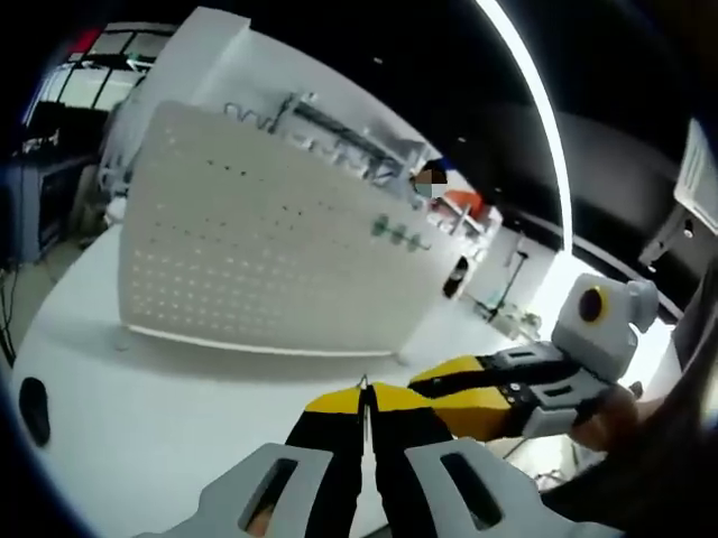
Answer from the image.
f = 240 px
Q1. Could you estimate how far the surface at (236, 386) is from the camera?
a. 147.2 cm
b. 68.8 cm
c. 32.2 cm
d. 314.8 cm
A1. c. 32.2 cm

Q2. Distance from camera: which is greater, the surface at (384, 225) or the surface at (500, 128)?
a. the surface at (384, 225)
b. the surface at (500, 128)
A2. b. the surface at (500, 128)

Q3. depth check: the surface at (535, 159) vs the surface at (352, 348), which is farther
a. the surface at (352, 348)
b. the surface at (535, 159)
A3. b. the surface at (535, 159)

